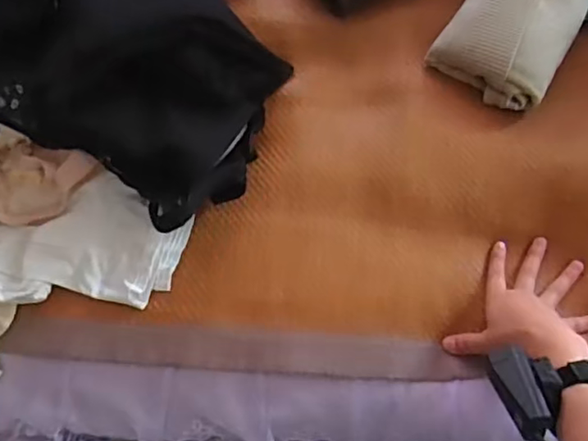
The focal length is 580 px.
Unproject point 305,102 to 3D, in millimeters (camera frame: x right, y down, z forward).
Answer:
(15, -142, 693)

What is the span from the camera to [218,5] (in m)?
0.703

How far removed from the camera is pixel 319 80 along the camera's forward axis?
703 mm

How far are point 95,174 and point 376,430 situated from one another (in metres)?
0.401

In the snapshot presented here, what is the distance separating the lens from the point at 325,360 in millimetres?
575

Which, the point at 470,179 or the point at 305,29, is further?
the point at 305,29

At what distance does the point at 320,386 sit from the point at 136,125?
0.314 metres

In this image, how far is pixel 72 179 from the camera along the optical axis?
62.2 centimetres

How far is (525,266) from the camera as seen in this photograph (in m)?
0.621

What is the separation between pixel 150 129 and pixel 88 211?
0.129 meters

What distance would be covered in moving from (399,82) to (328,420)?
0.394 meters

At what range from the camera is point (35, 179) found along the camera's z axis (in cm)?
64.2

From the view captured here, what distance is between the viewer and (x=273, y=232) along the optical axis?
63.4 cm

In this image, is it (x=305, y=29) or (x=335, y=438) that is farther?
(x=305, y=29)

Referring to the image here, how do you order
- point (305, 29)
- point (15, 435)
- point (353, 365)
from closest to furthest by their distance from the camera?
point (353, 365) < point (15, 435) < point (305, 29)

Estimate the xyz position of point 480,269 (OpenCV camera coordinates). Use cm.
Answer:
(20.5, 5.4, 62.0)

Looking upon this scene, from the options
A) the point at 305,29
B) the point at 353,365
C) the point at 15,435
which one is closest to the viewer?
the point at 353,365

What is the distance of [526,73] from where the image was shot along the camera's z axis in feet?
2.061

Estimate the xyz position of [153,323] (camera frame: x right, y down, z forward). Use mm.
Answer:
(-144, 106, 611)

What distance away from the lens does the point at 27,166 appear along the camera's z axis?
621mm

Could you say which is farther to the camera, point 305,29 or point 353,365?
point 305,29

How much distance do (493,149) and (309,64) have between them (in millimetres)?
248

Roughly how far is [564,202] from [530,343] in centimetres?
19.5
